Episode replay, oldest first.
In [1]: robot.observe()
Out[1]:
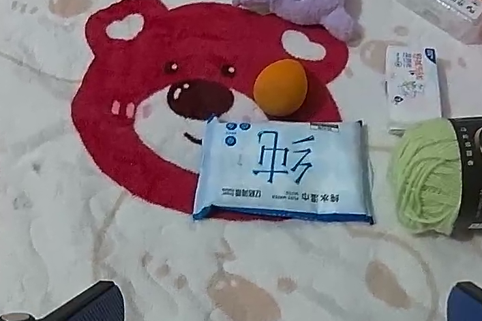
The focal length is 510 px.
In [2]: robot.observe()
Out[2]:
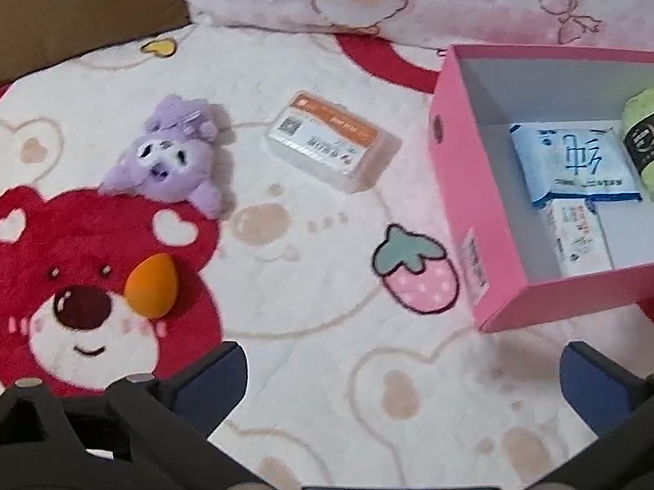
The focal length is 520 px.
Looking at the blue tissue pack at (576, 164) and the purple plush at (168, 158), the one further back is the blue tissue pack.
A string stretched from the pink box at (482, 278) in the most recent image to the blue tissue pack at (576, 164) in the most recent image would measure 0.170 metres.
